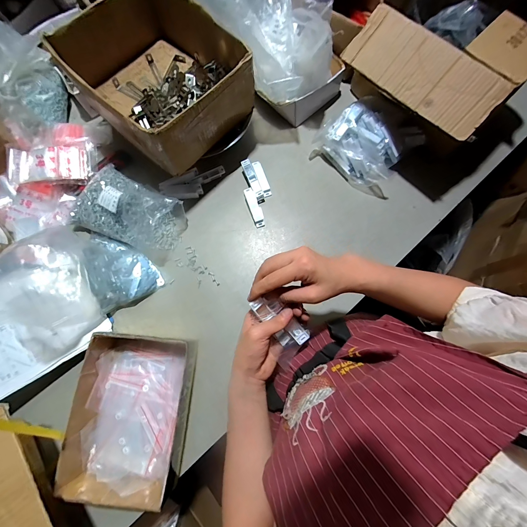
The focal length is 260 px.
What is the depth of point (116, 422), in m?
0.421
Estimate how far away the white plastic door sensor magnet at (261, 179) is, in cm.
60.4
